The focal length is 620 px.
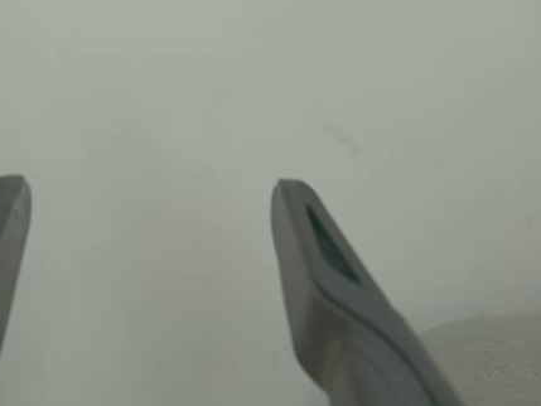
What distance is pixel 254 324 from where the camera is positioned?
24.83 inches

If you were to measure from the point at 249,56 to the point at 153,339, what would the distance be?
307 millimetres

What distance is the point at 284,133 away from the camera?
0.552 meters

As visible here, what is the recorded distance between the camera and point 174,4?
0.503 m

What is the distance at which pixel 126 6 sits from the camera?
501 mm

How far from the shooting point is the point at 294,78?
533 millimetres

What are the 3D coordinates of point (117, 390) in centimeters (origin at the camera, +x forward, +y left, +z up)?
(66.0, 16.6, -20.2)

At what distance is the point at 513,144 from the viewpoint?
56.5 cm

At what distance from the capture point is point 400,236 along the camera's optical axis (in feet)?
1.958

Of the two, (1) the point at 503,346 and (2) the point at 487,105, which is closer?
(1) the point at 503,346

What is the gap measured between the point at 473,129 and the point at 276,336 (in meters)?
0.269

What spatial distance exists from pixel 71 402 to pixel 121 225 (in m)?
0.229

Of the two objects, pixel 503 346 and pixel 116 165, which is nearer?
pixel 503 346

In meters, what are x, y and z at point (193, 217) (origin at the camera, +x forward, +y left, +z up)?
(0.581, 0.075, -0.014)

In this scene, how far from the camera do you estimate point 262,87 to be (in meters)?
0.535

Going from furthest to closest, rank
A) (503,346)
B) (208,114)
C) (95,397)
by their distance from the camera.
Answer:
(95,397) → (208,114) → (503,346)

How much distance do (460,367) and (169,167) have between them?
28.5 centimetres

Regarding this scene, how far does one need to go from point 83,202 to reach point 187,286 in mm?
132

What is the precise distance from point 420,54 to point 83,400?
490 millimetres

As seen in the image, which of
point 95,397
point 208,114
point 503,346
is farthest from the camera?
point 95,397

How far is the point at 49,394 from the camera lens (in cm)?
66.1

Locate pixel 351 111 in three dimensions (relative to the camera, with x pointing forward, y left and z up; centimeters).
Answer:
(54.7, -6.6, 7.9)

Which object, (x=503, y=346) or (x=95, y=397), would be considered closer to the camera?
(x=503, y=346)
